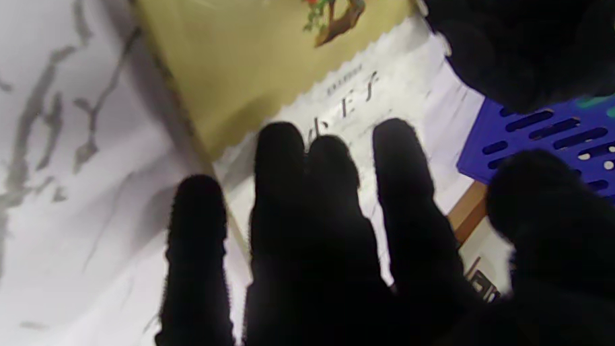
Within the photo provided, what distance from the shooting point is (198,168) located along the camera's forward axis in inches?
5.67

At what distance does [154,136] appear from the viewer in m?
0.121

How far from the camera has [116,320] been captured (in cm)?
14.1

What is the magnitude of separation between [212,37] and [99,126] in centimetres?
4.2

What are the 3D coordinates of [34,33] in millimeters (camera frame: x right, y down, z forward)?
(-63, -32, 85)

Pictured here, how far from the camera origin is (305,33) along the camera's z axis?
14.0cm

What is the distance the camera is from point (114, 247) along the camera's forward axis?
0.128m

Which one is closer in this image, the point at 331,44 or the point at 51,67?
the point at 51,67

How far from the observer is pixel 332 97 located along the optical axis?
0.174 m

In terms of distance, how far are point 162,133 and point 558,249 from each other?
11.4cm

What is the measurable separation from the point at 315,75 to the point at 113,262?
0.106m

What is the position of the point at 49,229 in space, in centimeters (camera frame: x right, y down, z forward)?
(-7.5, 1.6, 10.6)

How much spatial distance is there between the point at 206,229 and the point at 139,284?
0.196 ft

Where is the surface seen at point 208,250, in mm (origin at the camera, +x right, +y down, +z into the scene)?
(-28, 22, 103)

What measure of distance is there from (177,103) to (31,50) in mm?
42

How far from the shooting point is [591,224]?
60mm

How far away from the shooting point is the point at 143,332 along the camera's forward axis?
157mm

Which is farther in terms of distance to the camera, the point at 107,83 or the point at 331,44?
the point at 331,44

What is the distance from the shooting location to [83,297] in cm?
12.5

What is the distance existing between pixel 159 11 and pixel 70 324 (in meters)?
0.107
